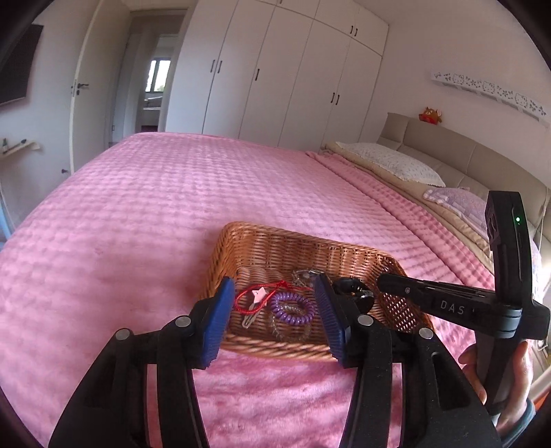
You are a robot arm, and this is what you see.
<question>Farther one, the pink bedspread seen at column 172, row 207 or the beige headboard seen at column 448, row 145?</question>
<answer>The beige headboard.</answer>
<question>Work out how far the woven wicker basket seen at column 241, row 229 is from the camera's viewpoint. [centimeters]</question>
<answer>I'd estimate 29.1 cm.</answer>
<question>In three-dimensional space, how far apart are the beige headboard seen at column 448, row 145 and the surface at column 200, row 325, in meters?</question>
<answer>About 1.728 m.</answer>
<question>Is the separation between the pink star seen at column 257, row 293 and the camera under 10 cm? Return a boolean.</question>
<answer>False</answer>
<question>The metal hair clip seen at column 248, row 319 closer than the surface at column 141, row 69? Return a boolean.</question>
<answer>True</answer>
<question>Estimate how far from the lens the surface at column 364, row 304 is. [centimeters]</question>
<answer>Its depth is about 23.3 cm.</answer>
